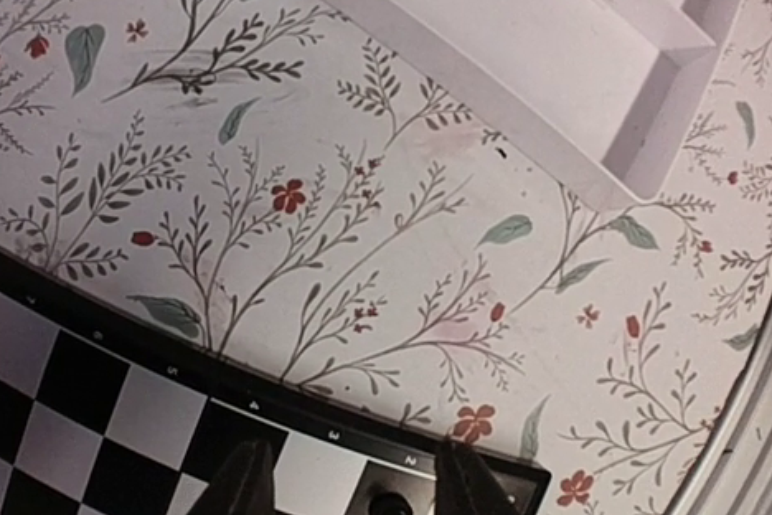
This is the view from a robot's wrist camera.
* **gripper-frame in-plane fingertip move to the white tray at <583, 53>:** Right by 11cm / up by 3cm
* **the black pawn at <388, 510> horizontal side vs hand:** Right
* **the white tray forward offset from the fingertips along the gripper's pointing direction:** 19cm
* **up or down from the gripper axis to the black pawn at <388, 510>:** Down
